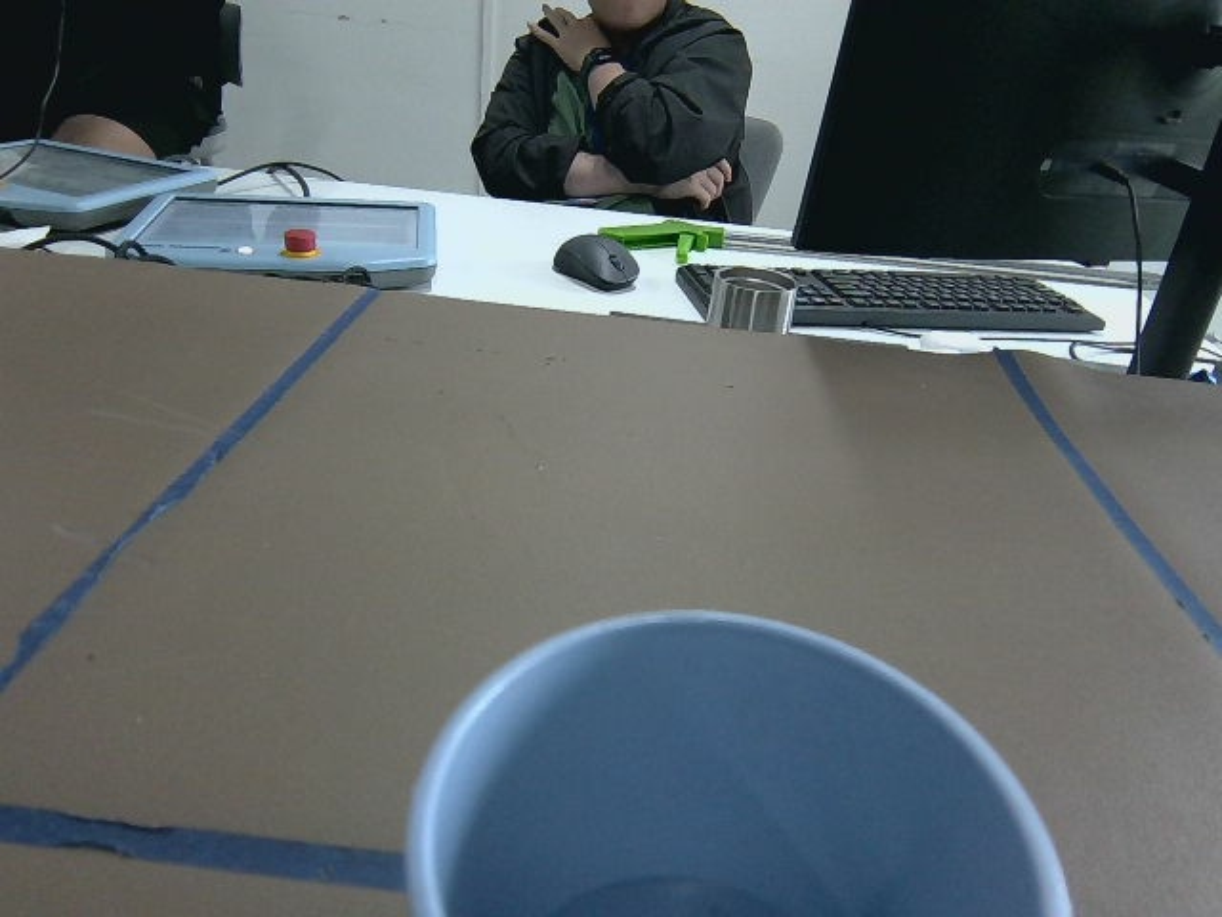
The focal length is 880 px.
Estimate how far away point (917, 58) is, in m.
0.56
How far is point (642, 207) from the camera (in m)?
1.32
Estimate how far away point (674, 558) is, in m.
0.34
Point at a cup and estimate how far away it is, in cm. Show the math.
Location: (753, 300)
Endpoints: (711, 295), (793, 303)
Span in the image = sqrt((793 - 711)**2 + (303 - 295)**2) = 82 px
Physical span ~ 5.5 cm
Distance = focal length * physical span / span in the image = 880 * 5.5 / 82 = 59.0 cm
